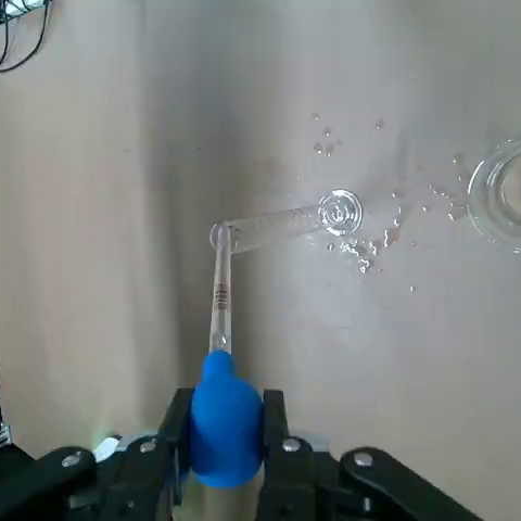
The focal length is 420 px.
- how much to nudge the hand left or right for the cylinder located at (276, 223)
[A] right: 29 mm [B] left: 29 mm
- A
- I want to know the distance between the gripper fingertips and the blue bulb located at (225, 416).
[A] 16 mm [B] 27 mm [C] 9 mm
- B
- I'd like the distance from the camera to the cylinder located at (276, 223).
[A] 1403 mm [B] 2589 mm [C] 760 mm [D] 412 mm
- D
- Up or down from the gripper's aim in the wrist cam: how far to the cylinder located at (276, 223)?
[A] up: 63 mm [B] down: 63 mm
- A
